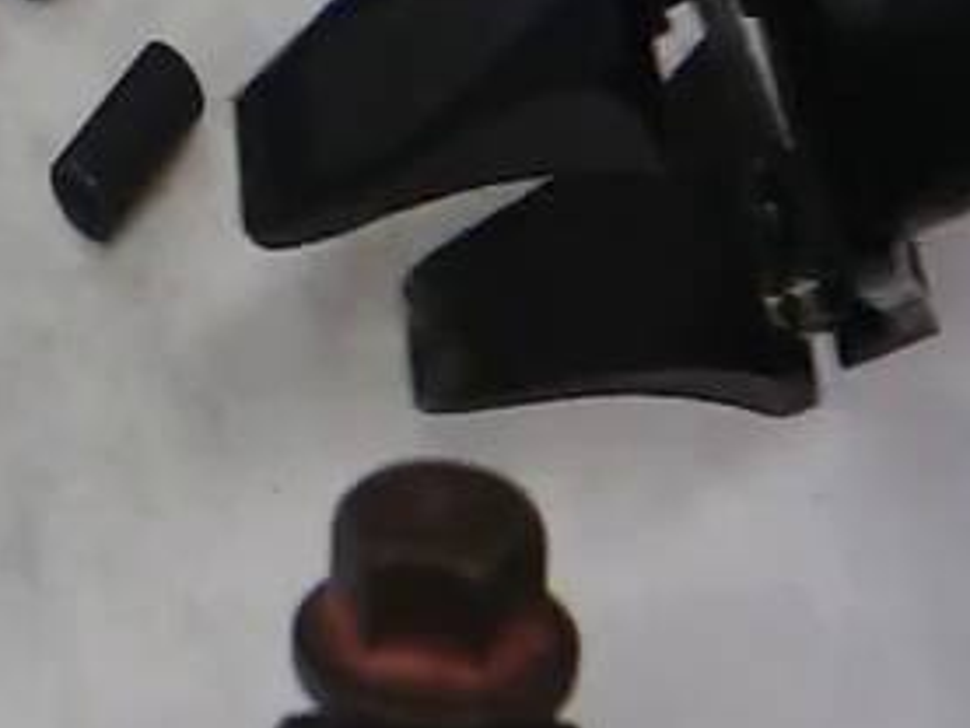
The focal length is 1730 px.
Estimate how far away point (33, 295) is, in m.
0.31
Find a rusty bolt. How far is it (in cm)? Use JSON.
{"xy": [439, 593], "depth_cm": 10.2}
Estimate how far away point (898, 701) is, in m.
0.32
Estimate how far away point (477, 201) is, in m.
0.34
